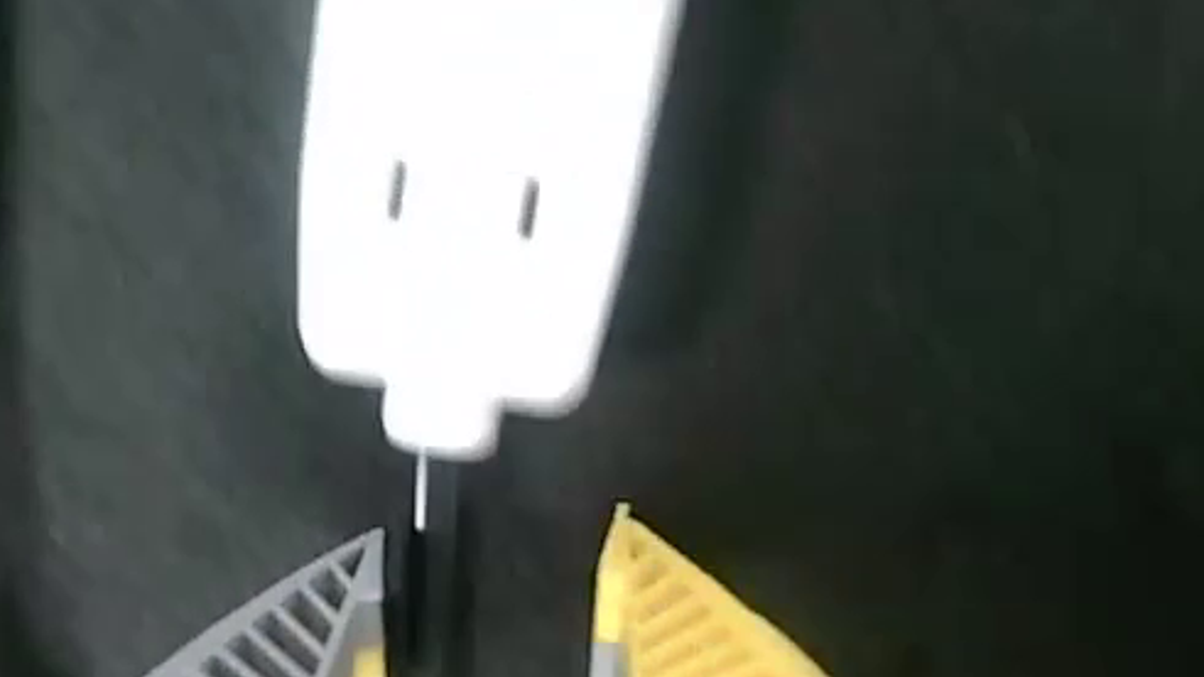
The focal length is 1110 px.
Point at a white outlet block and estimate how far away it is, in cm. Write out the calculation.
Location: (496, 114)
Edge pixels: (306, 117), (646, 161)
Apparent size = sqrt((646 - 306)^2 + (161 - 117)^2) = 343 px
Real size: about 2.9 cm
Depth = focal length * real size / apparent size = 1110 * 2.9 / 343 = 9.4 cm
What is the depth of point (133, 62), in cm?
11.4
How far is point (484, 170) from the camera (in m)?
0.094
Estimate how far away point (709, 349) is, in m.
0.114
